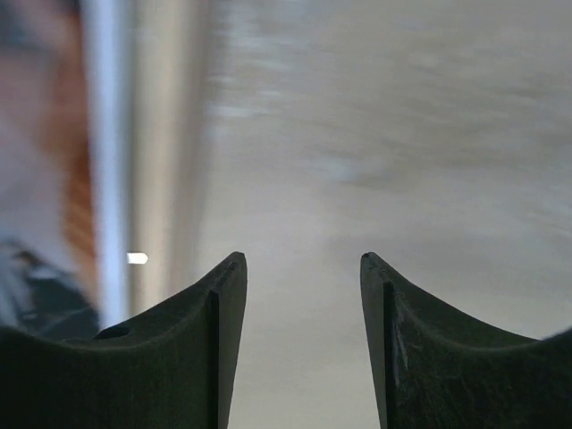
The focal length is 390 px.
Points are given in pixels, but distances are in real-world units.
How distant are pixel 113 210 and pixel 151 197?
0.026m

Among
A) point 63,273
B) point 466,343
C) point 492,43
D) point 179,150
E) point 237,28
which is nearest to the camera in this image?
point 466,343

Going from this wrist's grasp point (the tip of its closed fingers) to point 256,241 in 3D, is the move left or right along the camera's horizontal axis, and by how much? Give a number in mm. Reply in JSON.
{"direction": "left", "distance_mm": 23}

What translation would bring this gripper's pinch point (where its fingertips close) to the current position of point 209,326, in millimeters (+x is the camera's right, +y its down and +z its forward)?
(-24, 8, -59)

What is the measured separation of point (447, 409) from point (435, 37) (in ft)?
0.507

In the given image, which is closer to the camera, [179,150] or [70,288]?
[179,150]

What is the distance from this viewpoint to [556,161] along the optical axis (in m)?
0.169

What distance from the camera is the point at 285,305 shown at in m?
0.227

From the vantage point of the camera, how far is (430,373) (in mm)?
63

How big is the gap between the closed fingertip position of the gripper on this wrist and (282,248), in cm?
6.6

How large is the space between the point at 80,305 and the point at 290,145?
17.7 centimetres

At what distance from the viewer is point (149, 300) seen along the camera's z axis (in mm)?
246

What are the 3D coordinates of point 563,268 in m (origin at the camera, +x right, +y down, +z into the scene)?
(0.139, 0.027, 0.184)

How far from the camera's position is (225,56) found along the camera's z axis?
0.610 feet

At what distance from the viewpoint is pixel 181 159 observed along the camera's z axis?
0.687 feet

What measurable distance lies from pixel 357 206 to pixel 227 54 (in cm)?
9.6

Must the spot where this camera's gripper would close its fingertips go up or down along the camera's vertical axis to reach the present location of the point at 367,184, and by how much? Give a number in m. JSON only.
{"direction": "up", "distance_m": 0.033}

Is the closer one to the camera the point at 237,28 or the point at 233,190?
the point at 237,28

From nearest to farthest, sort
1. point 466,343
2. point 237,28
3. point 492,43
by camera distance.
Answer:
point 466,343, point 492,43, point 237,28

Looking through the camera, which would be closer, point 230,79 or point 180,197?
point 230,79

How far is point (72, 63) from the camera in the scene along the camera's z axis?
7.97 inches

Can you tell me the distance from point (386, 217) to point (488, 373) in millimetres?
154

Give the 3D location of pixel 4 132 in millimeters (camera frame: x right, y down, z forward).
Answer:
(-158, -46, 226)

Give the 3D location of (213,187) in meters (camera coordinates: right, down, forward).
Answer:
(-0.039, -0.015, 0.211)

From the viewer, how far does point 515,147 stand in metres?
0.171

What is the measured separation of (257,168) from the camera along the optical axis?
202 mm

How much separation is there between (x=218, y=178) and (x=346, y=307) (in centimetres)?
10.1
